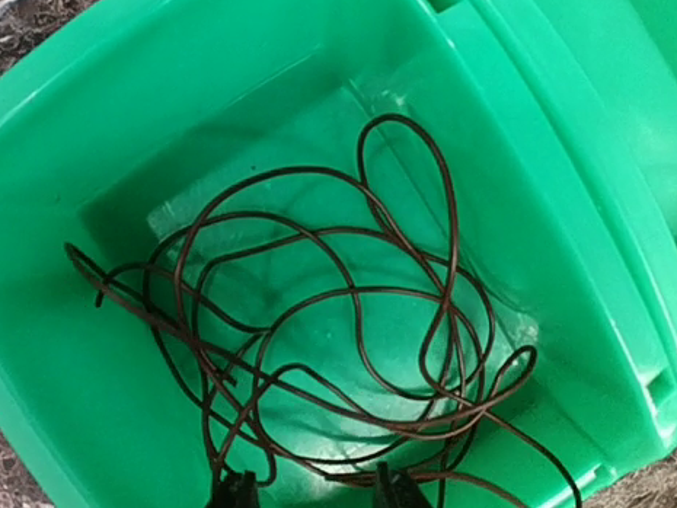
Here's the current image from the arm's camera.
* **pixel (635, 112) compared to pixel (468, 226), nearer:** pixel (468, 226)
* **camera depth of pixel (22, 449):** 79 millimetres
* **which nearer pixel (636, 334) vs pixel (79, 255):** pixel (636, 334)
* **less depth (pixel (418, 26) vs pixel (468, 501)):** pixel (418, 26)
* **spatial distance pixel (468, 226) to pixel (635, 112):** 94 millimetres
